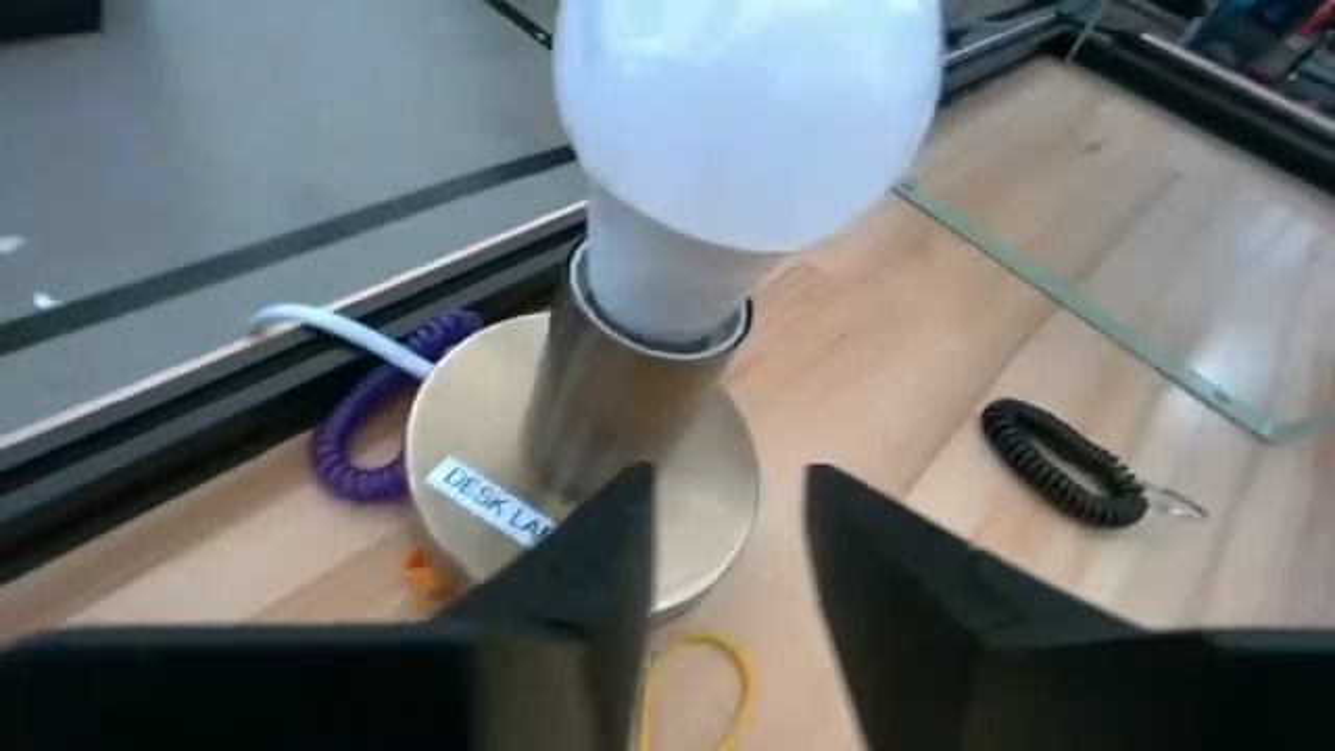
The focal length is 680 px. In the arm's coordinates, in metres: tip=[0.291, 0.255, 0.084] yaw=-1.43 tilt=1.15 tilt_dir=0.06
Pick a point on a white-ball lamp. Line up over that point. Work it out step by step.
White-ball lamp: at (710, 126)
Where the gripper would land: (656, 694)
Error right in the picture ≈ -0.015 m, after correcting for the viewing angle (in raw pixels, the point is right of the landing spot)
Error up in the picture ≈ 0.018 m
Picture right, in the arm's axes = (cos(yaw), sin(yaw)) = (cos(-1.43), sin(-1.43)) = (0.140, -0.990)
Picture up, in the arm's axes = (-sin(yaw), cos(yaw)) = (0.990, 0.140)
Move = error right × picture right + error up × picture up = -0.015 × (0.140, -0.990) + 0.018 × (0.990, 0.140) = (0.016, 0.017) m
Goal = tip + move = (0.291, 0.255) + (0.016, 0.017) = (0.307, 0.272) m
Length of the move = √(0.016² + 0.017²) = 0.023 m
Already lined up (within 0.02 m)? 0.023 ≥ 0.02, so no
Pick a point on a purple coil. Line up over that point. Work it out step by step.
Purple coil: at (386, 426)
Where the gripper would land: (656, 694)
Error right in the picture ≈ -0.082 m
Error up in the picture ≈ 0.067 m
Picture right, in the arm's axes = (cos(yaw), sin(yaw)) = (cos(-1.43), sin(-1.43)) = (0.140, -0.990)
Picture up, in the arm's axes = (-sin(yaw), cos(yaw)) = (0.990, 0.140)
Move = error right × picture right + error up × picture up = -0.082 × (0.140, -0.990) + 0.067 × (0.990, 0.140) = (0.055, 0.091) m
Goal = tip + move = (0.291, 0.255) + (0.055, 0.091) = (0.346, 0.346) m
Length of the move = √(0.055² + 0.091²) = 0.106 m
Already lined up (within 0.02 m)? 0.106 ≥ 0.02, so no
